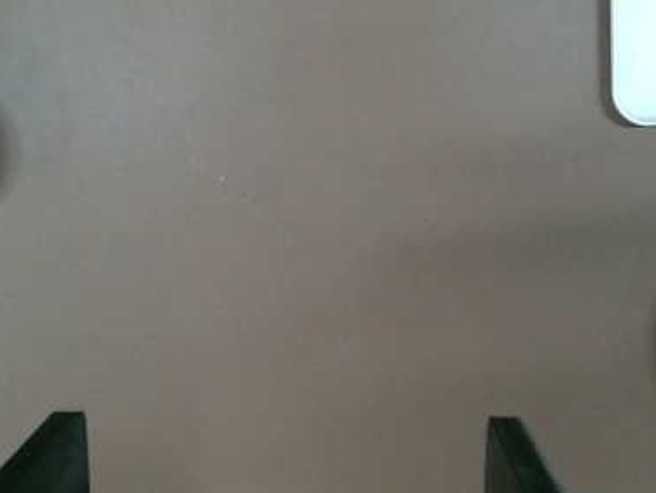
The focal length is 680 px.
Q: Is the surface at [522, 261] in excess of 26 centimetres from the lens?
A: yes
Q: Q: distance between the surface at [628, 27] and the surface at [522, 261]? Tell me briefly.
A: My estimate is 23.7 centimetres.
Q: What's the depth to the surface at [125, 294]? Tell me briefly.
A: Maybe 63.8 centimetres.
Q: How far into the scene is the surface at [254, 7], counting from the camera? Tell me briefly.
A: 59.1 centimetres or so.
